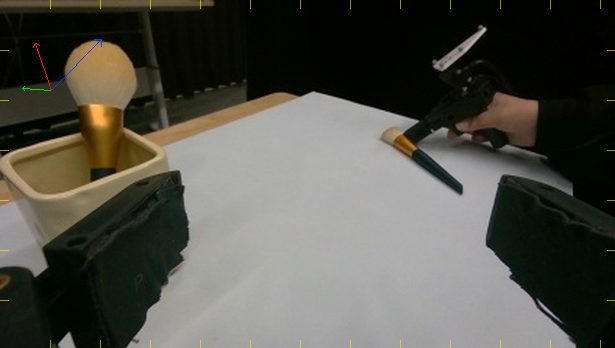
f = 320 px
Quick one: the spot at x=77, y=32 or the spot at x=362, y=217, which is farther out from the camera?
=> the spot at x=77, y=32
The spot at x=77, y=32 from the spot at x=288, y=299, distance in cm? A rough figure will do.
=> around 191 cm
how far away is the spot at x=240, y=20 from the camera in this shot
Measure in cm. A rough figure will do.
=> around 247 cm
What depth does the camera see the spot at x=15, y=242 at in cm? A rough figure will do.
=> around 28 cm
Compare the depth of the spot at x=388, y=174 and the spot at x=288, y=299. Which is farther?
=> the spot at x=388, y=174
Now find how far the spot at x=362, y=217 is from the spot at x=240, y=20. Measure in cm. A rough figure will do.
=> around 254 cm
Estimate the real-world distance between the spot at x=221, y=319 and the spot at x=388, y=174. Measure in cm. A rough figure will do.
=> around 28 cm
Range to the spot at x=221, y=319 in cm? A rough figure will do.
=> around 23 cm
